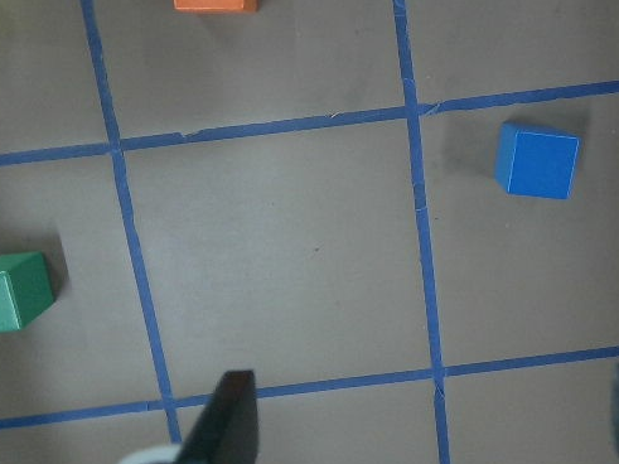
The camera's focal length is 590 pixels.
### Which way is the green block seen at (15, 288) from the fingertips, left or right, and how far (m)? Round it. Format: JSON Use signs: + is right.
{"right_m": -0.31}

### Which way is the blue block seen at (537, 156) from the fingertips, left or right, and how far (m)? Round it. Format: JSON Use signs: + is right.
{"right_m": 0.10}

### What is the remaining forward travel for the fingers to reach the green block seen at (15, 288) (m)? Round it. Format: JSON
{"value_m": 0.30}

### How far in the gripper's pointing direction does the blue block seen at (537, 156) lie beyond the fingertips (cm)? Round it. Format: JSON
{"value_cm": 29}

